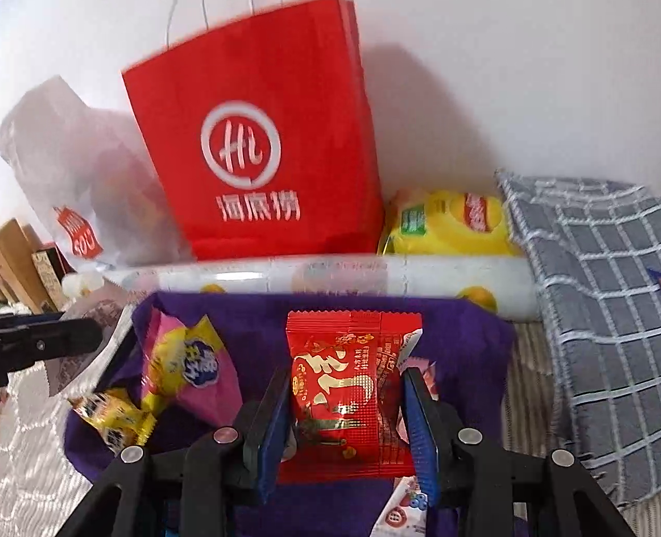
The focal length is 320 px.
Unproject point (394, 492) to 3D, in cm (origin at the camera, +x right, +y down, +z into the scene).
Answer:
(3.5, 12.5, 14.4)

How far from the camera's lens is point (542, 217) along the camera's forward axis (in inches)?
8.69

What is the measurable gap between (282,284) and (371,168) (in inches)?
5.44

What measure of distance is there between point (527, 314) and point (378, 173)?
0.224 m

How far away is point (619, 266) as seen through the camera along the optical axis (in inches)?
8.15

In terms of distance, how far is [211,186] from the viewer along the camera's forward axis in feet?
1.001

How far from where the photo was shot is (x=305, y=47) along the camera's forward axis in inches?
7.66

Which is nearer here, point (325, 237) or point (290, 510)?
point (290, 510)

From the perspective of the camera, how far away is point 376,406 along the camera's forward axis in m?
0.093

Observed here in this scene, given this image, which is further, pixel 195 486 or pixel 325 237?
pixel 325 237

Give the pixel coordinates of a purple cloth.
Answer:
[471, 351]

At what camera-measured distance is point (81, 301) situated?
14.5 cm

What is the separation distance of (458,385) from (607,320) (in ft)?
0.460

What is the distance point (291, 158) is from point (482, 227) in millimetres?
203

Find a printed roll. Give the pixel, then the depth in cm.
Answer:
[331, 273], 27.6 cm

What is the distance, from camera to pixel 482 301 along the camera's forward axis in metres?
0.240

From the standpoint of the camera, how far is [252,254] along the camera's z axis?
0.351 meters

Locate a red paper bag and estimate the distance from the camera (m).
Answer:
(259,159), 0.272 m

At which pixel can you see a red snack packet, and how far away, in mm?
[347, 398], 95 mm

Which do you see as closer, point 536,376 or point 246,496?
point 246,496

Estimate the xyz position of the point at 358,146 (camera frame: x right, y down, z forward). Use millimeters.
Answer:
(21, -98, 243)
